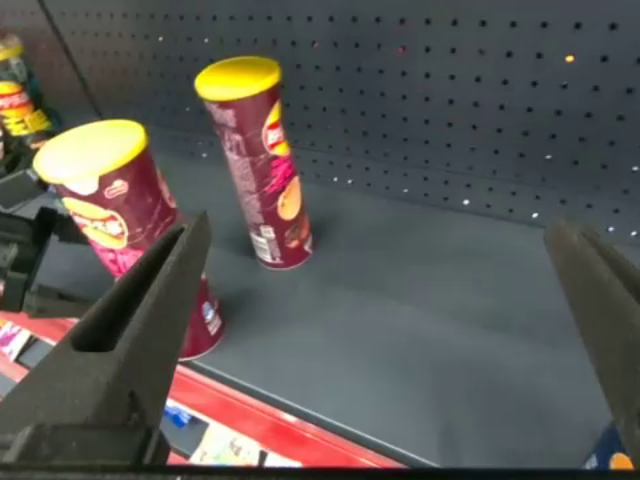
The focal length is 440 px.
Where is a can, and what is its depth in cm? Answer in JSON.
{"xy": [239, 82], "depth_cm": 33.9}
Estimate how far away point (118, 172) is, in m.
0.262
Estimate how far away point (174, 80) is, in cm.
59.1
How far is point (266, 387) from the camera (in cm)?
36.2
